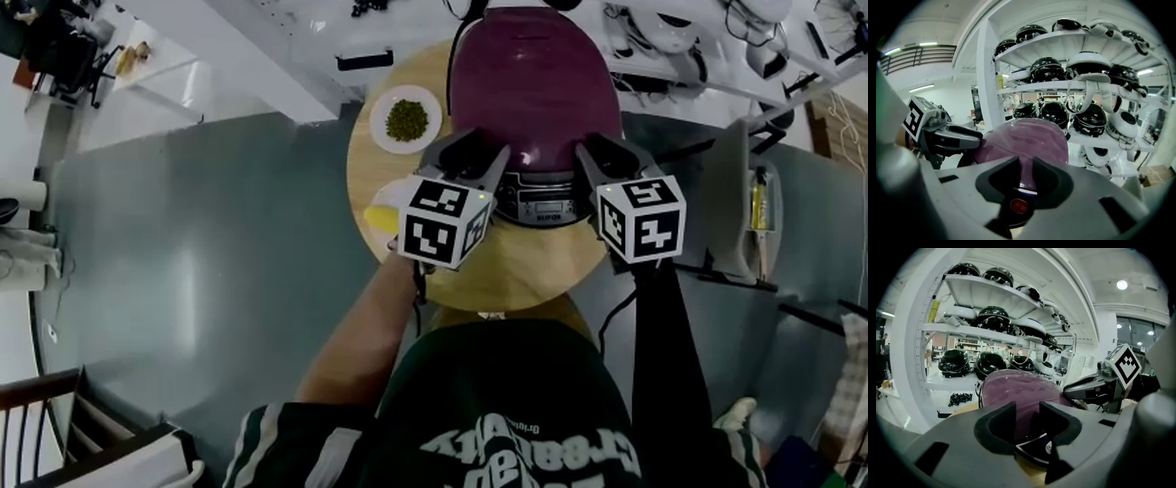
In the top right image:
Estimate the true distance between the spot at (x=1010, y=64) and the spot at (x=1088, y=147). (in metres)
1.460

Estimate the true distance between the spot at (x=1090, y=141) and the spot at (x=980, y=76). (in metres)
1.313

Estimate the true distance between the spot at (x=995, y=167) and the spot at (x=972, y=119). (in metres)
4.685

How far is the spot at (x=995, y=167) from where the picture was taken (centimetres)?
6.3

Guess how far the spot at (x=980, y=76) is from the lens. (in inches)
27.5

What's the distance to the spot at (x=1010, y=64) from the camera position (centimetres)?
83.8

